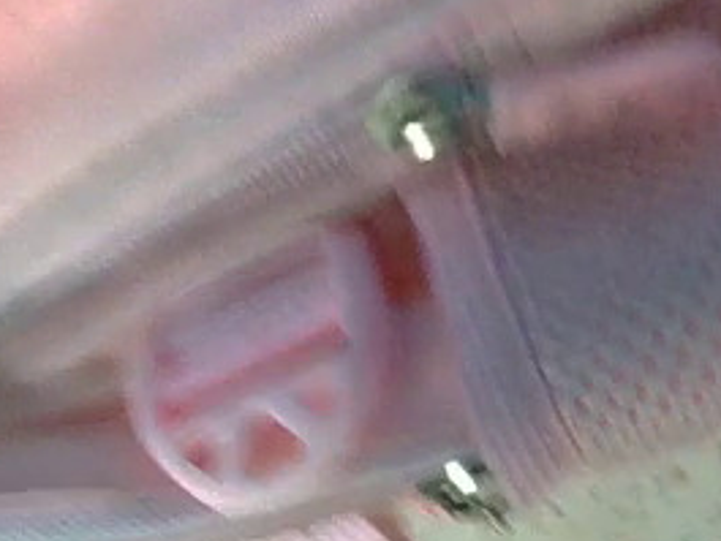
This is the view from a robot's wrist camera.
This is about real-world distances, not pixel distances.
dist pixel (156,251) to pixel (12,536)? 0.039 meters
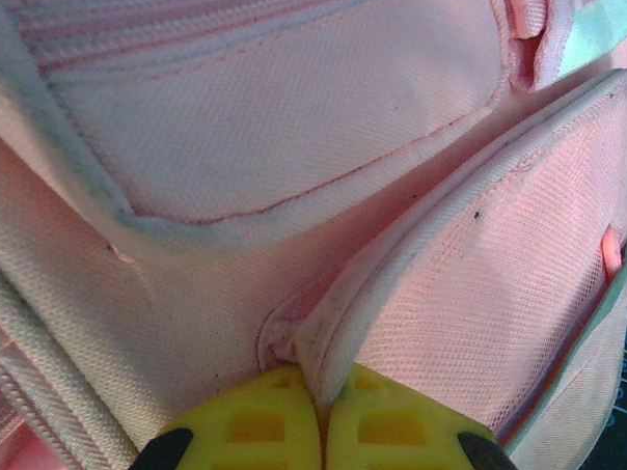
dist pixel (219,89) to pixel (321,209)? 0.032 meters
